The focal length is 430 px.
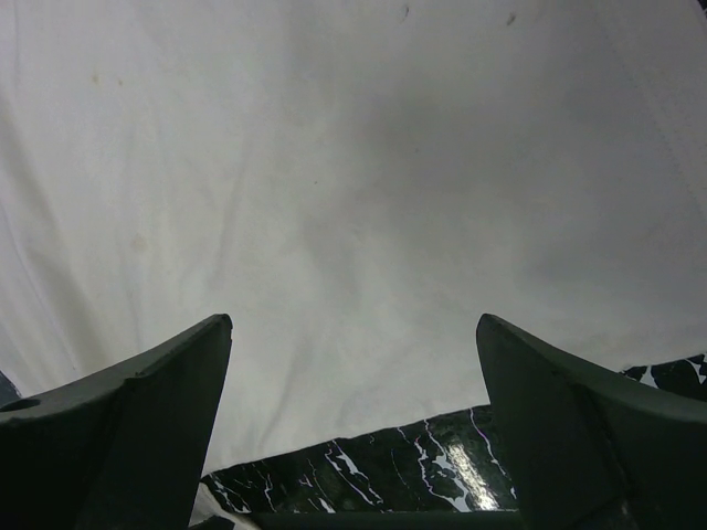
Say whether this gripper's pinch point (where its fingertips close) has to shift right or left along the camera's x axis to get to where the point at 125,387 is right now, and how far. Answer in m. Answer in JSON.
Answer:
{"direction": "left", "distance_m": 0.045}

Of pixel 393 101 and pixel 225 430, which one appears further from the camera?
pixel 225 430

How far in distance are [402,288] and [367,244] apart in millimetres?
25

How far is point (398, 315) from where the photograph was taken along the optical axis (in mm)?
201

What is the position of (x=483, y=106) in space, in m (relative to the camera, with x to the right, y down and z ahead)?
(0.043, -0.056, 0.147)

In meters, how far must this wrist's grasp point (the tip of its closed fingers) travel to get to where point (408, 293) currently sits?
0.051

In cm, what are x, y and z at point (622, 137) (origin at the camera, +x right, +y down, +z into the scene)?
(8.2, -4.1, 13.3)

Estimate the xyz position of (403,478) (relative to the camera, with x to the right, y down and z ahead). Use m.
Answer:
(0.026, 0.119, 0.246)

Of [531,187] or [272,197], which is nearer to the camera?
[531,187]

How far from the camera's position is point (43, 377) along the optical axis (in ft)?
1.456

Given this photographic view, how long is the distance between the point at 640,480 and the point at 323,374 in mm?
188

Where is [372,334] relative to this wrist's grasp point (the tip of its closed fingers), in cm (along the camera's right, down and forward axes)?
(0.9, 1.2, 6.3)

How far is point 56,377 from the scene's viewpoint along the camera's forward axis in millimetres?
426

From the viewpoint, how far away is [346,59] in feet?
0.522

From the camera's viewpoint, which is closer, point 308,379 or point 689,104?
point 689,104

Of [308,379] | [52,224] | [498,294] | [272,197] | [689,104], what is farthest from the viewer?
[52,224]

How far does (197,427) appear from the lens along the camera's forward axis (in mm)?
118

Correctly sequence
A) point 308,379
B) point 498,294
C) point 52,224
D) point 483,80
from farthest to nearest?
point 52,224 > point 308,379 > point 498,294 > point 483,80

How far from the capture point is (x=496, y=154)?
0.498ft

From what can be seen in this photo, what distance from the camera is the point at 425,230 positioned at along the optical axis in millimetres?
177

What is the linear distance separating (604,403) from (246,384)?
23.9cm

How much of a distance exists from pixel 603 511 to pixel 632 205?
101 millimetres

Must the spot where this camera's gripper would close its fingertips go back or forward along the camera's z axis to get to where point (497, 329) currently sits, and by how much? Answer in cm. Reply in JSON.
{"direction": "back", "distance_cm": 2.0}

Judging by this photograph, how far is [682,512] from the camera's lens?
0.198 feet

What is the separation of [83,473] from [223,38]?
17.1cm

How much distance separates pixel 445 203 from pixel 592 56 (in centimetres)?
6.6

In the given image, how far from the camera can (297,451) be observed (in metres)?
0.283
